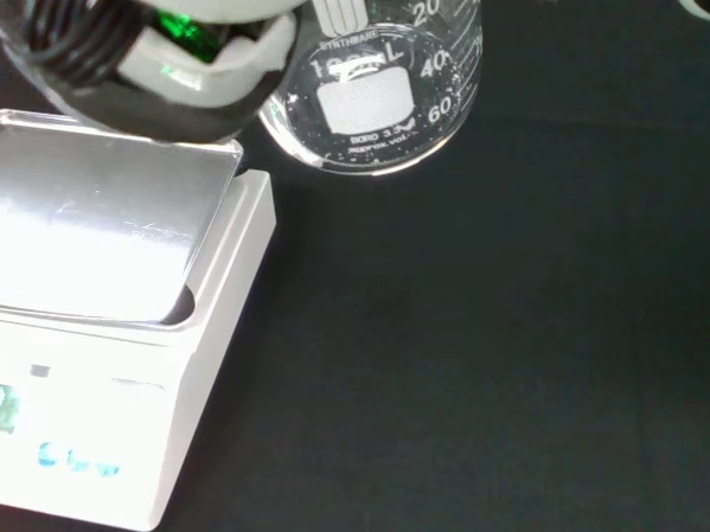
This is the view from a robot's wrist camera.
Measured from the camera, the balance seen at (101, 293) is 39.8 cm away.
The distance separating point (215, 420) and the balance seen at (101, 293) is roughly 9.8 cm.
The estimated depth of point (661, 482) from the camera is 39.0 cm.
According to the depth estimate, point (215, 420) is 42.2 cm from the camera.
